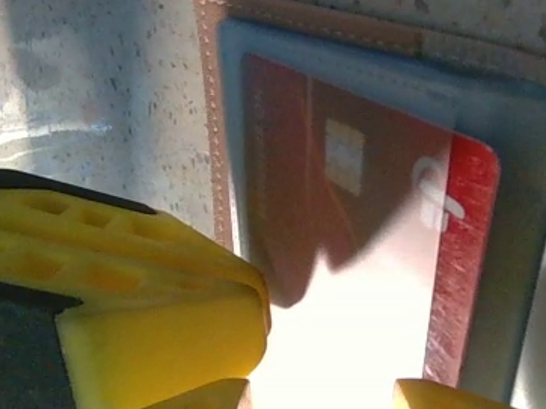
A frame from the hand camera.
(1) Is it true that advancing the gripper 1 centimeter would make its fingertips overshoot the red credit card near (x=341, y=175)? (yes/no)
Solution: no
(2) Which vertical direction in the image leads the gripper away from the red credit card near (x=341, y=175)?
Solution: down
